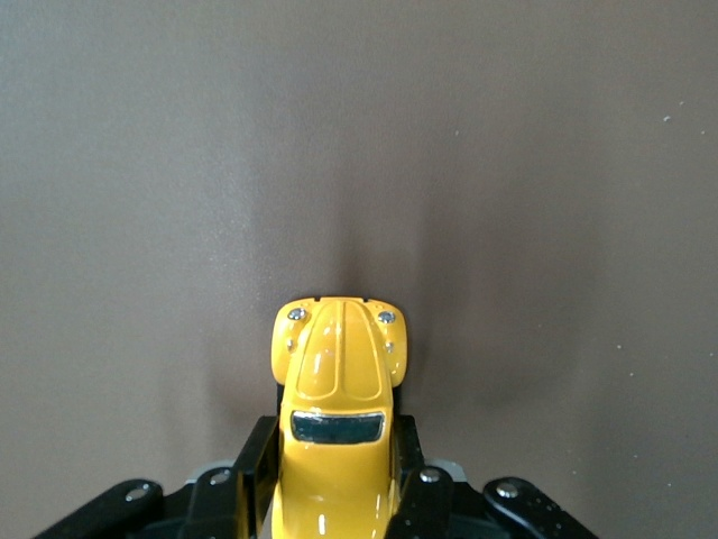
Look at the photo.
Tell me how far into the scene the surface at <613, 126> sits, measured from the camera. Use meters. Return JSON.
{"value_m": 0.166}
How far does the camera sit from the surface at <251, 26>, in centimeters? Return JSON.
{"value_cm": 15.5}
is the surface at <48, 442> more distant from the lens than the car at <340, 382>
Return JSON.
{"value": true}
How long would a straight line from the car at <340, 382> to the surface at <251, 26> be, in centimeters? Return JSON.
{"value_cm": 12.9}
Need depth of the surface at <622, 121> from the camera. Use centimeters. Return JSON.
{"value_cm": 16.6}
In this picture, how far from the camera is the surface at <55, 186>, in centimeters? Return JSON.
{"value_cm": 15.7}
